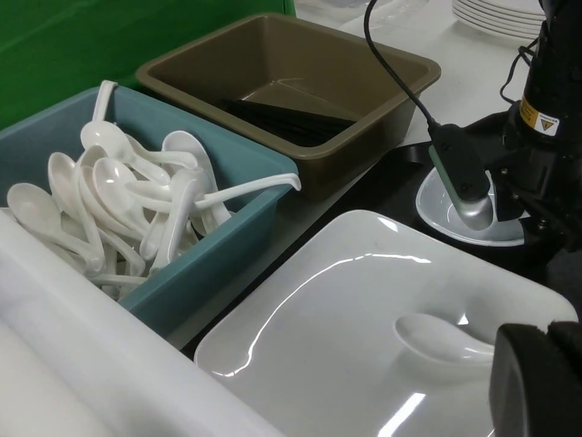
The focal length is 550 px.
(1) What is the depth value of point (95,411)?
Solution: Its depth is about 40.5 cm.
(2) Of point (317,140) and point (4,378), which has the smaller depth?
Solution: Looks like point (4,378).
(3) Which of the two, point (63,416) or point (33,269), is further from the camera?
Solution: Probably point (63,416).
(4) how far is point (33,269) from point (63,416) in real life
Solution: Straight line: 14.0 cm.
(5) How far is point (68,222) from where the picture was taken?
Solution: Its depth is about 51.3 cm.
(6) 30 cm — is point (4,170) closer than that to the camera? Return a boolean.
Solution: false
